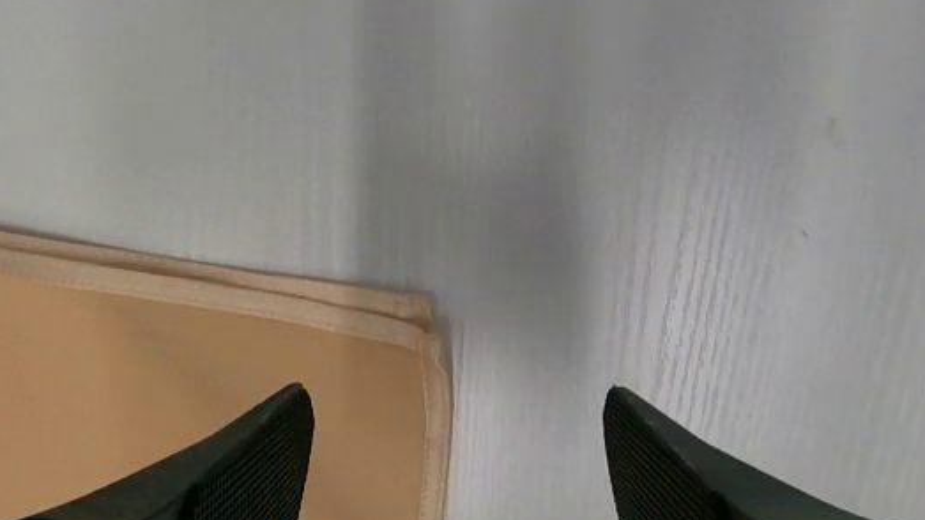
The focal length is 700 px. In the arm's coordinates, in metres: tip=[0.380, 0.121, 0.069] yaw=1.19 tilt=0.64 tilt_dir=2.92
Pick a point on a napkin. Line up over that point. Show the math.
Napkin: pixel (110, 372)
Going straight down, the gripper lands at: (479, 328)
Offset right in the picture: about -0.121 m
Offset up in the picture: about -0.020 m
Picture right, in the arm's axes = (cos(yaw), sin(yaw)) = (cos(1.19), sin(1.19)) = (0.372, 0.928)
Picture up, in the arm's axes = (-sin(yaw), cos(yaw)) = (-0.928, 0.372)
Move = offset right * picture right + offset up * picture up = -0.121 * (0.372, 0.928) + (-0.020) * (-0.928, 0.372) = (-0.026, -0.120) m
Target = tip + move = (0.380, 0.121) + (-0.026, -0.120) = (0.354, 0.001) m
Distance to move = sqrt((-0.026)^2 + (-0.120)^2) = 0.123 m
Already lined up (within 0.02 m)? 0.123 >= 0.02, so no
